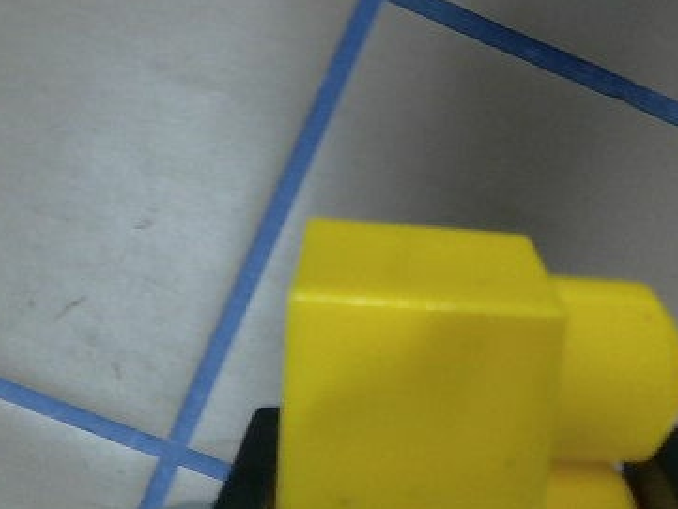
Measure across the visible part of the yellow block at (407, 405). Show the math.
Physical span ≈ 3.4 cm
Endpoints: (285, 398), (553, 415)
Span in the image = √((553 - 285)² + (415 - 398)²) = 269 px
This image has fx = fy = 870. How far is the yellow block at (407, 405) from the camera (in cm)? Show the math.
Depth = focal length · physical span / span in the image = 870 · 3.4 / 269 = 11.0 cm
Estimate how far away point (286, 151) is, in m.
0.385
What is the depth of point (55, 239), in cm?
39.3
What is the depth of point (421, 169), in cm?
38.7
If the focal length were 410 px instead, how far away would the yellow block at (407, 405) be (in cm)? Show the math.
Depth = focal length · physical span / span in the image = 410 · 3.4 / 269 = 5.2 cm
